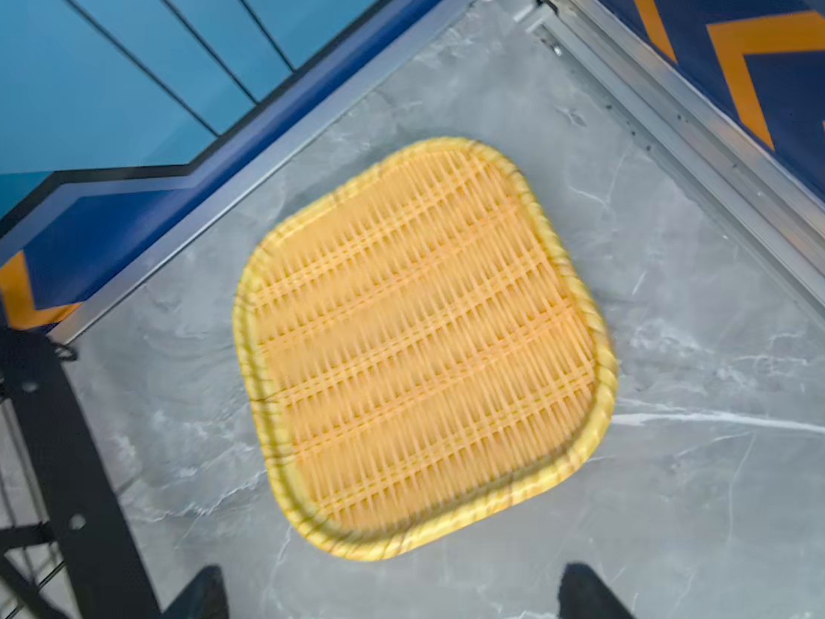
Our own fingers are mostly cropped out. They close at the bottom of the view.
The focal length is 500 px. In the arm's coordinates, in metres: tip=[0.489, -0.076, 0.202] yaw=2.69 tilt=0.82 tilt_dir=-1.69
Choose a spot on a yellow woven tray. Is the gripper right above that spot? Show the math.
Yellow woven tray: pixel (422, 343)
Spot straight below the gripper: (516, 518)
Error right in the image ≈ -0.049 m
Error up in the image ≈ 0.091 m
Image right, in the arm's axes = (cos(yaw), sin(yaw)) = (cos(2.69), sin(2.69)) = (-0.900, 0.436)
Image up, in the arm's axes = (-sin(yaw), cos(yaw)) = (-0.436, -0.900)
Move = error right × image right + error up × image up = -0.049 × (-0.900, 0.436) + 0.091 × (-0.436, -0.900) = (0.004, -0.103) m
Target = tip + move = (0.489, -0.076) + (0.004, -0.103) = (0.493, -0.179) m
Length of the move = √(0.004² + (-0.103)²) = 0.103 m
Lined up (within 0.02 m)? 0.103 ≥ 0.02, so no
